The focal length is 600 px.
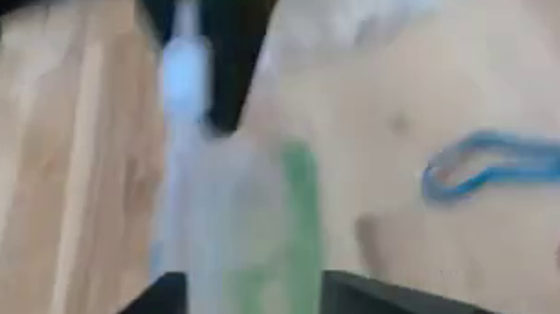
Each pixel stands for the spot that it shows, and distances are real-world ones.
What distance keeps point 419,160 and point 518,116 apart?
57mm

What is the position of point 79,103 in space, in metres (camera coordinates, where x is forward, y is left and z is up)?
(0.442, 0.154, 0.041)

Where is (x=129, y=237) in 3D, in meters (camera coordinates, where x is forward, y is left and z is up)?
(0.347, 0.091, -0.049)

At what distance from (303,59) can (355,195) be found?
0.121 meters

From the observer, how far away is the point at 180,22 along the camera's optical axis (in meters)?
0.143

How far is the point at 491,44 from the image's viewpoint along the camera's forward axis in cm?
37.9

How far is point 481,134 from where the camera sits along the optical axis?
338mm

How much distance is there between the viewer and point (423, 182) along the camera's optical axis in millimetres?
327

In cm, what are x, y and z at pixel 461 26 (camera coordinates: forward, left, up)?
(39.6, -11.1, 8.1)

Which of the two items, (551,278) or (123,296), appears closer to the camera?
(551,278)

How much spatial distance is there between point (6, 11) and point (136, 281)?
367mm

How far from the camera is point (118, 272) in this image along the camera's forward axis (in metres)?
0.332

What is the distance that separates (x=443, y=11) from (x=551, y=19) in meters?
0.062

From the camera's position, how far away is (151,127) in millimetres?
406

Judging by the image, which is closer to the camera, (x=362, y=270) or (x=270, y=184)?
(x=362, y=270)

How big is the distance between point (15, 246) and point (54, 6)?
0.274 meters

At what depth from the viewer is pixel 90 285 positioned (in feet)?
1.085

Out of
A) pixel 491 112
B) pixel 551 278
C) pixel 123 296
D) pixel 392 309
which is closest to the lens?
pixel 392 309

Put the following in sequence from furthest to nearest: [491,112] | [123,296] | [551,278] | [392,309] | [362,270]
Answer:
[491,112], [123,296], [362,270], [551,278], [392,309]

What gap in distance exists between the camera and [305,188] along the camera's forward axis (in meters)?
0.342

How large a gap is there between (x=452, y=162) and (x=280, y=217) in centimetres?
9.5

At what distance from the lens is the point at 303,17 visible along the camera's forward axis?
0.442 m

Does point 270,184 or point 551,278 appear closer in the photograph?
point 551,278
